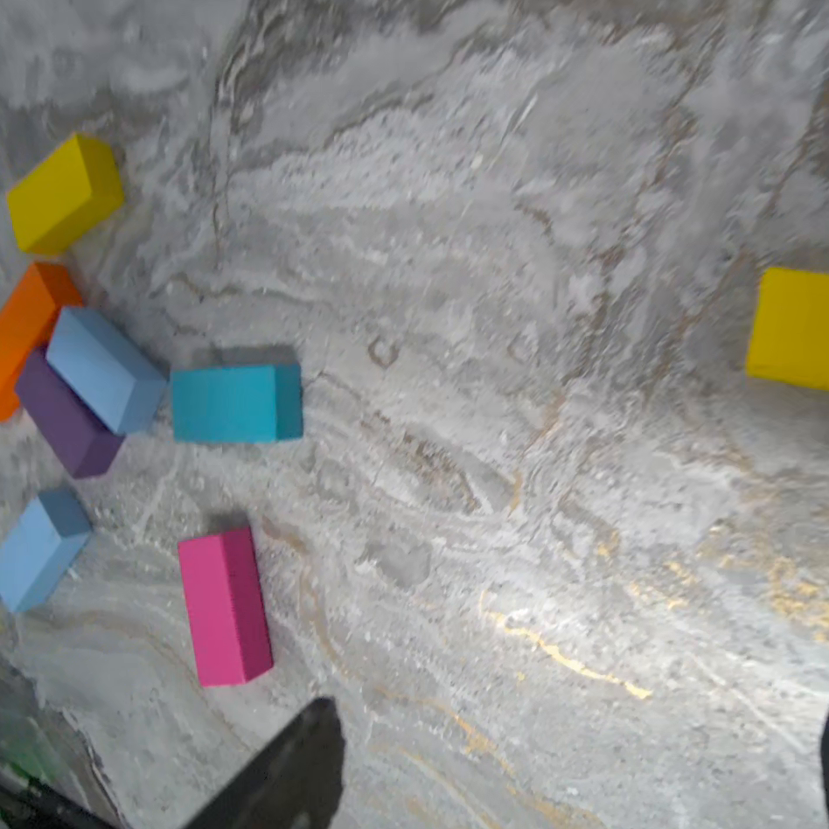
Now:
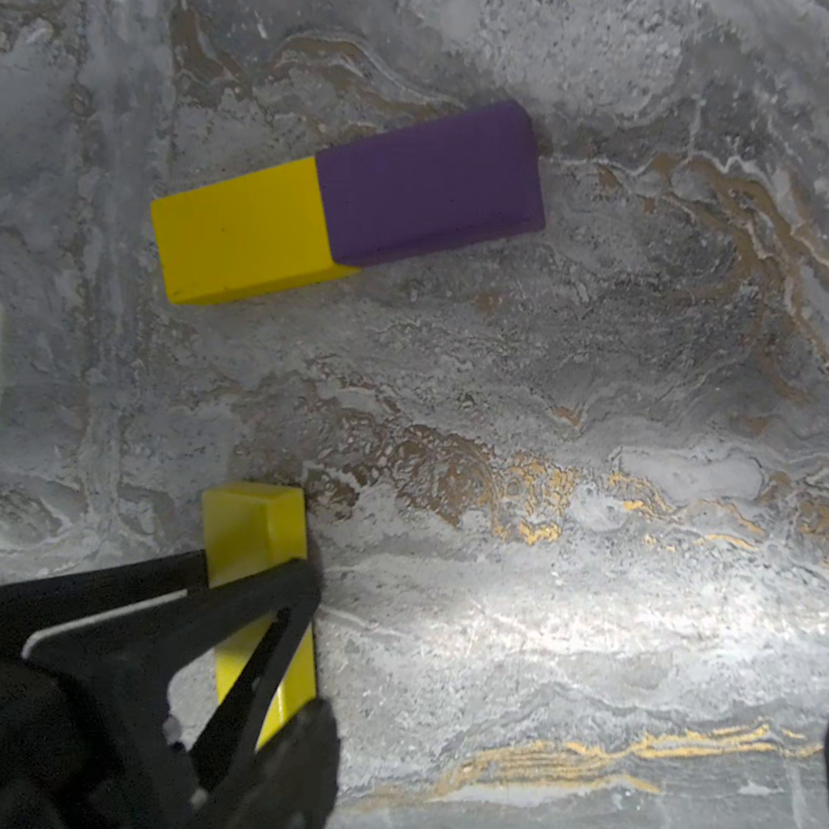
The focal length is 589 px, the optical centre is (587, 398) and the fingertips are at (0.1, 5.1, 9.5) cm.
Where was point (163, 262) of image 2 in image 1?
[749, 327]
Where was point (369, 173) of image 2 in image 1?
out of view
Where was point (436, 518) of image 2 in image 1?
out of view
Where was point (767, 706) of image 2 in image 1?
out of view
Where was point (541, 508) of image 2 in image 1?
out of view
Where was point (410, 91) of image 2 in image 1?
out of view
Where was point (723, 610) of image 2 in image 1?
out of view
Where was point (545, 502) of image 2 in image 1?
out of view
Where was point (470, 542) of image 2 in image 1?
out of view
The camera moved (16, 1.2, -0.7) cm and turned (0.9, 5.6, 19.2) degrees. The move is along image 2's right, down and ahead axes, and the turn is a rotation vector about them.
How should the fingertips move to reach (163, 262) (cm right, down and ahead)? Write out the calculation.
Same point in image 1: (749, 327)
Lens distortion: small
Without the rotation = (749, 327) rotated by (-0.9, -5.6, -19.2) degrees = (659, 299)
Disparity in x = 659 − 163 = 496 px
Pixels from centre = 659 − 587 = 72 px
Depth = (focal length × move right − pixels from centre × move ahead) / disparity = (589 × 16 − 72 × (-0.7)) / 496 = (9424 − (-50.4)) / 496 = 9474.4 / 496 = 19.1 cm
Right of the camera ≈ -13.8 cm
Down from the camera ≈ -4.1 cm
From the fingertips = (right, down, depth) − fingertips = (-13.8, -4.1, 19.1) − (0.1, 5.1, 9.5) = (-13.9, -9.2, 9.6) cm
Would closing now pinch that exact spot? no
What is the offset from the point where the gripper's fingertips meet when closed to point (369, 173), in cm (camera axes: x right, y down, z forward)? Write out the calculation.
Same point in image 1: out of view, so can't triangulate
Depth by eye ≈ 16.4 cm
Right of the camera ≈ -6.1 cm
Down from the camera ≈ -5.8 cm
From the fingertips = (right, down, depth) − fingertips = (-6.1, -5.8, 16.4) − (0.1, 5.1, 9.5) = (-6.2, -10.9, 6.9) cm
Would closing now pinch that exact spot? no
